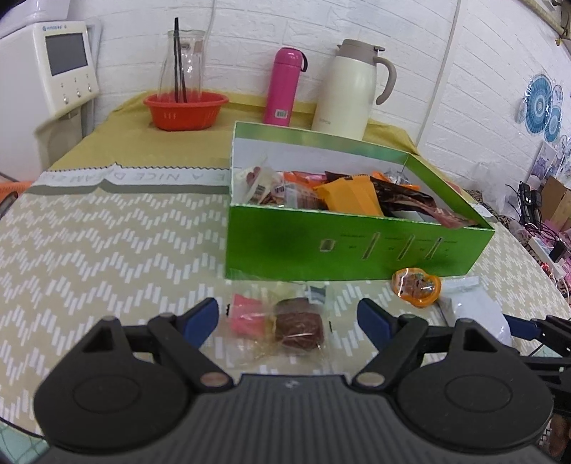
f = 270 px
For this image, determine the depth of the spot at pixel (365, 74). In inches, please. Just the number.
20.0

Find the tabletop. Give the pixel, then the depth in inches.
(106, 257), 7.4 inches

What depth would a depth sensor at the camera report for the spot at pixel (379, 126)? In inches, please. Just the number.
27.2

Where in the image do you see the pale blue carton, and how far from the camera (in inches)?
not in frame

